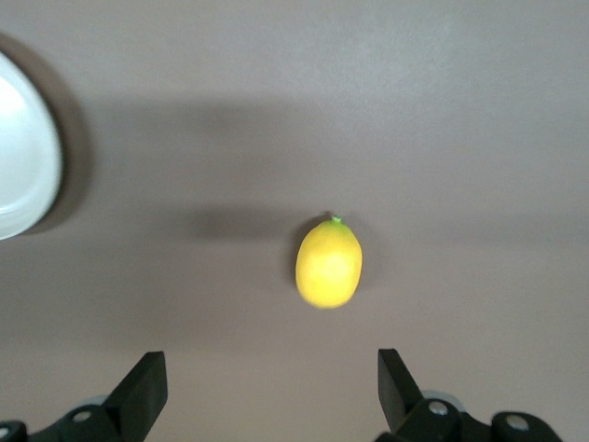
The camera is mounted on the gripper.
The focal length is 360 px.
Question: please estimate depth for the point at (86, 124)
a: 17.2 centimeters
b: 31.1 centimeters
c: 5.2 centimeters
d: 9.5 centimeters
Answer: b

Question: Based on this photo, what's the distance between the point at (86, 124) and the point at (525, 376)?
a: 31.9 centimeters
b: 50.8 centimeters
Answer: b

Question: What's the z-distance of the point at (534, 84) from the camera?
a: 47.1 centimeters
b: 18.7 centimeters
c: 11.8 centimeters
d: 29.7 centimeters
Answer: d

